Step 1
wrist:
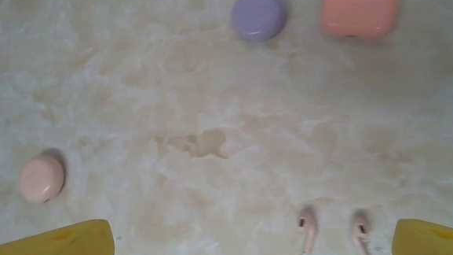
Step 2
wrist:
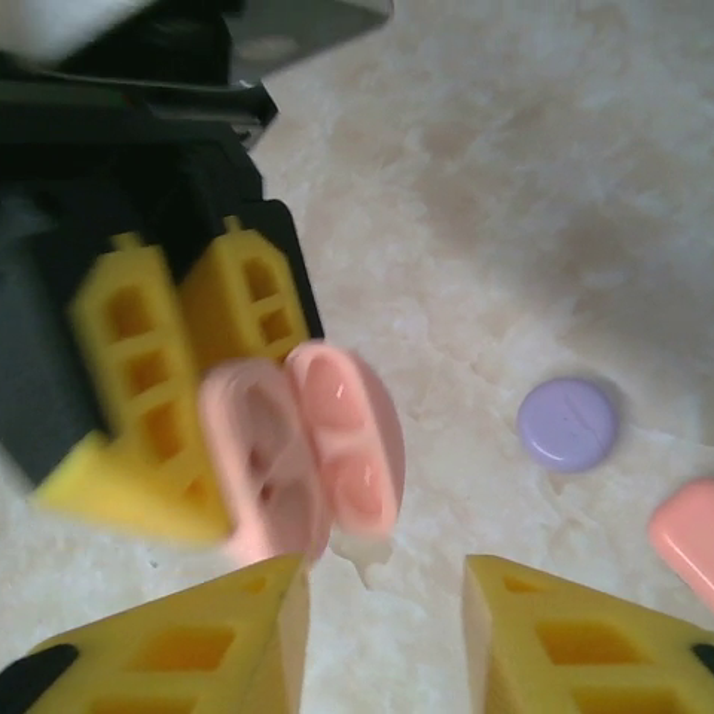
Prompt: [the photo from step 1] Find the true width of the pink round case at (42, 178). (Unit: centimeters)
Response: Close to 4.7 centimetres.

